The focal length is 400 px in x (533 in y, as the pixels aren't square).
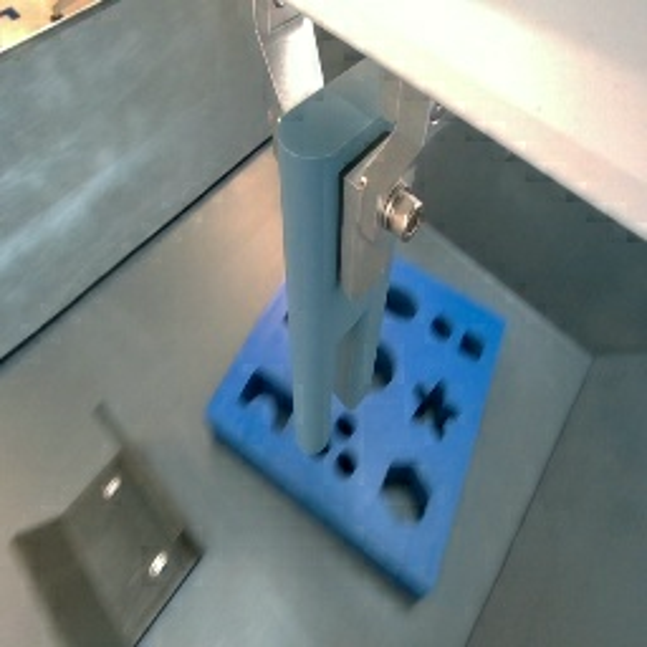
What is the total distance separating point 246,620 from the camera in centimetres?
34.3

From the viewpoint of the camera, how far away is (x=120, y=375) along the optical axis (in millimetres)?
442

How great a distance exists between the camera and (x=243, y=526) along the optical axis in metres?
0.376

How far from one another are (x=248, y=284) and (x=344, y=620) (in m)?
0.300

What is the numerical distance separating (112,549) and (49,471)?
101mm

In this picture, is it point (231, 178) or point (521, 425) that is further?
point (231, 178)

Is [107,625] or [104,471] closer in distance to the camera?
[107,625]

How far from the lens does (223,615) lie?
0.345 m

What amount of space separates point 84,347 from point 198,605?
0.259 meters

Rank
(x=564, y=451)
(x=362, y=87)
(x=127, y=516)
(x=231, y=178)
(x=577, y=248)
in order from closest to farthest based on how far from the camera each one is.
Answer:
(x=362, y=87)
(x=127, y=516)
(x=564, y=451)
(x=577, y=248)
(x=231, y=178)

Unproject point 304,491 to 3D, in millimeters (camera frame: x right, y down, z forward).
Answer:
(-10, 109, 342)

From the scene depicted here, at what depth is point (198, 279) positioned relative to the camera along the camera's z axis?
1.642 feet

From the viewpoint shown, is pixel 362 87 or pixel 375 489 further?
pixel 375 489

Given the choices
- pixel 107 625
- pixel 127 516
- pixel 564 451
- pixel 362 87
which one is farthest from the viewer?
pixel 564 451

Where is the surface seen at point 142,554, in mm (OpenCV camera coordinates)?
(-158, 159, 358)

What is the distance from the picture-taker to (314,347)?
16.2cm

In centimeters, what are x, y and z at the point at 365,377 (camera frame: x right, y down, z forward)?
(2.7, 2.2, 21.7)

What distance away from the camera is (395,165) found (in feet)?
0.364

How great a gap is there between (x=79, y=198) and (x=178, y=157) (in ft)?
0.425

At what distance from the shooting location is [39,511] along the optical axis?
379mm

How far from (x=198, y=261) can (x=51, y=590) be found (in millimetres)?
303

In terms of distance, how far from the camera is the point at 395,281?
0.441 m

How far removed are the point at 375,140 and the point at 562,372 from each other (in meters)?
0.440
